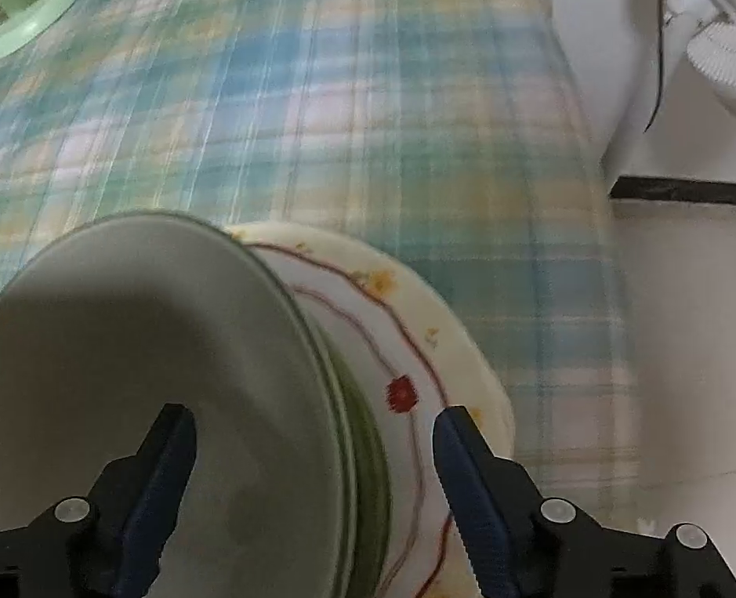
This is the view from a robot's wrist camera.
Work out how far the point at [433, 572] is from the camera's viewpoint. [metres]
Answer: around 0.137 m
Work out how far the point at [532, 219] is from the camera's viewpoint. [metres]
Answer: around 0.230 m
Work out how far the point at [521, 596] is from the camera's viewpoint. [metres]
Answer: around 0.064 m
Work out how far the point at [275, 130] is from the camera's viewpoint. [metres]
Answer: around 0.274 m
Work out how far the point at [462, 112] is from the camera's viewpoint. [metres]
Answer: around 0.260 m
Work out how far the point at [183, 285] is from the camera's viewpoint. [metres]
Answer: around 0.104 m
